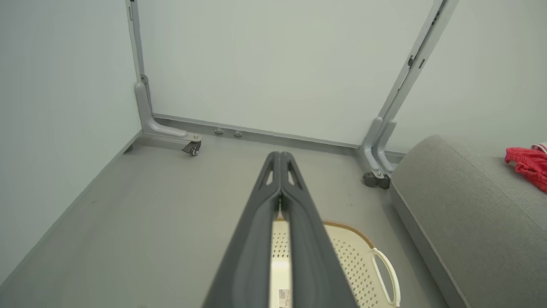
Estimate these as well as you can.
Q1. Can you tell how far the spot at pixel x=408, y=210 is from the camera (inches)? Return JSON.
A1. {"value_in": 25.3}

Q2. Is the spot at pixel x=231, y=71 in excess of 70 in from the lens? Return JSON.
A2. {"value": false}

Q3. From where this photo was taken, how far away is the spot at pixel x=167, y=183 (inches)? Return JSON.
A3. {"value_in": 26.9}

Q4. Tell which is farther away: the spot at pixel x=486, y=262 or the spot at pixel x=307, y=67. Return JSON.
A4. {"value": "spot at pixel x=307, y=67"}

Q5. Which of these two is further from the camera: the spot at pixel x=324, y=49, the spot at pixel x=337, y=161? Return JSON.
A5. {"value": "spot at pixel x=337, y=161"}

Q6. What distance separates the spot at pixel x=167, y=183 from the spot at pixel x=324, y=49 (inches)? Return JSON.
A6. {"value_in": 27.8}

Q7. Measure the spot at pixel x=307, y=67 to the spot at pixel x=486, y=262, straight line. Answer in inches. Return JSON.
A7. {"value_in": 28.2}

